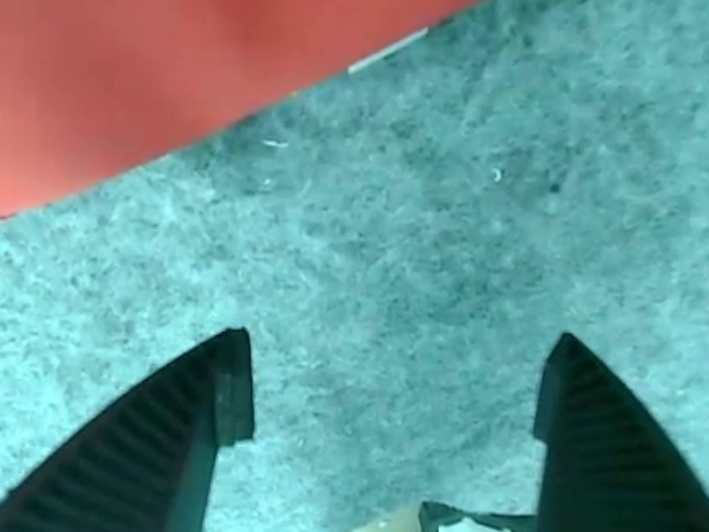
Looking at this photo, what's the depth of the point at <178, 296>?
Answer:
15.3cm
For my depth test, please say which of the point at <646, 490> and the point at <580, 257> is the farther object.
Answer:
The point at <580, 257>
Tell me how far into the scene the point at <99, 430> sits, measured from the camera.
Answer:
9.9cm
Is the point at <303, 62> or is the point at <292, 298> the farther one from the camera?
Answer:
The point at <292, 298>
How far is the point at <39, 236> from where the picture was taken?
Answer:
13.8cm
Not the pixel distance, the real one: how far is the point at <303, 62> from the point at <178, 296>?
Answer:
6.2cm
